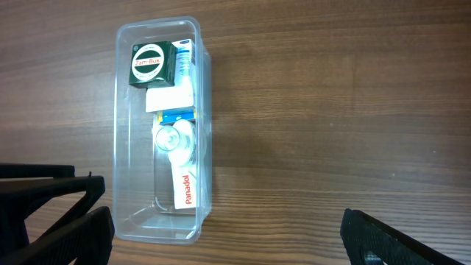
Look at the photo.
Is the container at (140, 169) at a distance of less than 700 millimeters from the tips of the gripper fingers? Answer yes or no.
yes

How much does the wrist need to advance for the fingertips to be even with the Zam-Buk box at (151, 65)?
~27.9 centimeters

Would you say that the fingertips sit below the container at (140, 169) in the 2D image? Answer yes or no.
yes

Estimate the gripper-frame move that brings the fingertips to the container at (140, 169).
left 17.4 centimeters, down 17.7 centimeters and forward 30.1 centimeters

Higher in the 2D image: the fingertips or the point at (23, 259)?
the fingertips

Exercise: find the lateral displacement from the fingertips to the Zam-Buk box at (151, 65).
left 12.0 centimeters

